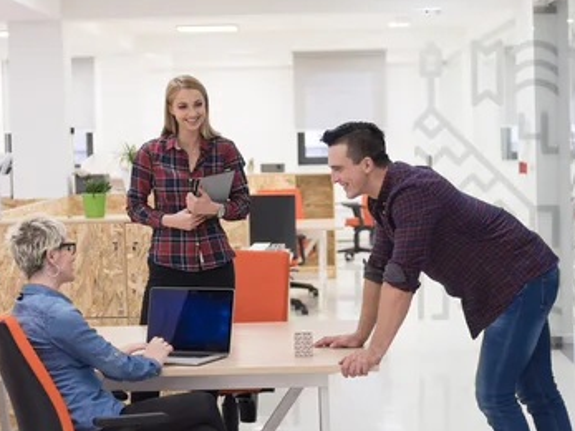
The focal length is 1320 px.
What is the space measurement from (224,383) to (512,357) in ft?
3.37

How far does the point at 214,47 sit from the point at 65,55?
208 inches

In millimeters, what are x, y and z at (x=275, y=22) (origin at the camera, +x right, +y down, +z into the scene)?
(-120, -1994, 13646)

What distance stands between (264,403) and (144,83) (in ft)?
36.3

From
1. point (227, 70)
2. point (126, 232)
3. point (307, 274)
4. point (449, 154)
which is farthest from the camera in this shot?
point (227, 70)

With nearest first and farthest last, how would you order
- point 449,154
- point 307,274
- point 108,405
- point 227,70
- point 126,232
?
point 108,405
point 126,232
point 449,154
point 307,274
point 227,70

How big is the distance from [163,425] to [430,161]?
604cm

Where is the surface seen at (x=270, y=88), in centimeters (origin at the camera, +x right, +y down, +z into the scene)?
(-24, -184, 1913)

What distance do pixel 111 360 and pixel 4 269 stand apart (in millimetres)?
3274

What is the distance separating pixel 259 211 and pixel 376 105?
6545mm

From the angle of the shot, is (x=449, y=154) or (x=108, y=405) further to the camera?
(x=449, y=154)

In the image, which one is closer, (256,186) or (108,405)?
(108,405)

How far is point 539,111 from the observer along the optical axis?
30.2 ft

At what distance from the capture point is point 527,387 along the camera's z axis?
4979 mm

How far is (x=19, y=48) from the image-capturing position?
35.8 ft

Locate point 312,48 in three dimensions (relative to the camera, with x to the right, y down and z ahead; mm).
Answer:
(312, -2099, 16663)

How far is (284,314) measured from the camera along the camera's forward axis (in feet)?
19.1

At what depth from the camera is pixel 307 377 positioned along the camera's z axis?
4.59 meters

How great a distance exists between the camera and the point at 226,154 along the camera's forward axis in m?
5.60

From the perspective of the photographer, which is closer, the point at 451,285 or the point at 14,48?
the point at 451,285

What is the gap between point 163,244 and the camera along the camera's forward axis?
18.1ft

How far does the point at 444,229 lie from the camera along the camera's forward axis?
15.2 feet

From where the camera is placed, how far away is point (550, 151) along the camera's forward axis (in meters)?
9.18
